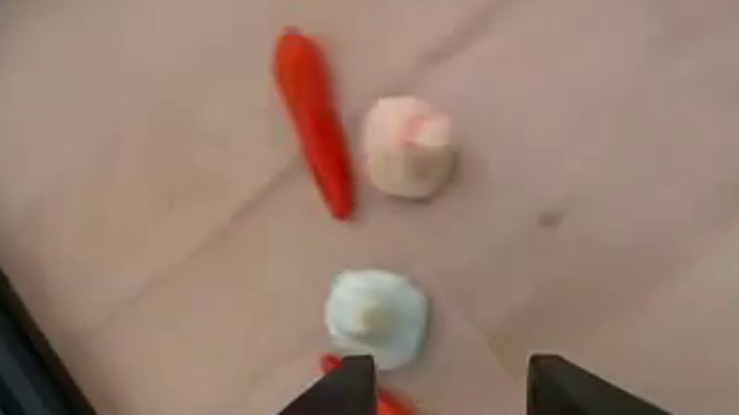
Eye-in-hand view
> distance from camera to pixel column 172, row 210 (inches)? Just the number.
9.2
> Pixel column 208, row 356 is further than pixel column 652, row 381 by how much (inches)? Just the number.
1.2
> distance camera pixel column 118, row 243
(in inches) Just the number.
9.3
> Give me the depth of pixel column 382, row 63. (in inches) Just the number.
8.8
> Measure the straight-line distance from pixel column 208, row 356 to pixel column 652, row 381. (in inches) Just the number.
5.1
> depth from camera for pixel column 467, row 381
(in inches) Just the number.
8.2
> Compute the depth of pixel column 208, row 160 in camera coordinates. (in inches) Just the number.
9.2
